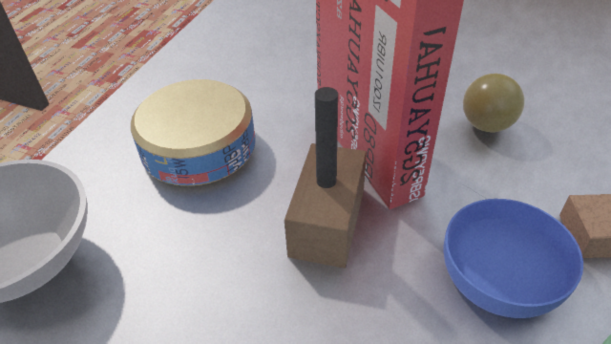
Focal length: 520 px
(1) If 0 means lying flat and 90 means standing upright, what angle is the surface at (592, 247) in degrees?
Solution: 90°
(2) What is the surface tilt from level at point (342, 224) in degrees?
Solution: 1°
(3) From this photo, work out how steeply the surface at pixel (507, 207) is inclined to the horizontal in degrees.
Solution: 86°
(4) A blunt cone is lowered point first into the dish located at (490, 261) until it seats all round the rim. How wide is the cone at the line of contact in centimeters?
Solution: 7.1cm
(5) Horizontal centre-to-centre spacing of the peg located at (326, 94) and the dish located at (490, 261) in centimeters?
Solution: 11.1cm
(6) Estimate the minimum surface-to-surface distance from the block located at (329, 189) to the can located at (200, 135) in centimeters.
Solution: 4.9cm
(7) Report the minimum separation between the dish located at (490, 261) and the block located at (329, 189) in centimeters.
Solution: 5.4cm
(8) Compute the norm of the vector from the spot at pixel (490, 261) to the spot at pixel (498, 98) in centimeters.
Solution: 12.0cm
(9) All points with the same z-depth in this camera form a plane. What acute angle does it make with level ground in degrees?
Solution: 45°
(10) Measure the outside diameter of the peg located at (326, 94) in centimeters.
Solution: 1.2cm
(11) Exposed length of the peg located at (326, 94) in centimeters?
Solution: 6.4cm
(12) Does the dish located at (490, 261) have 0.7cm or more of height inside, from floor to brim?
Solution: Yes
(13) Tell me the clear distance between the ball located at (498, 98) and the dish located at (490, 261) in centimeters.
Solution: 7.3cm
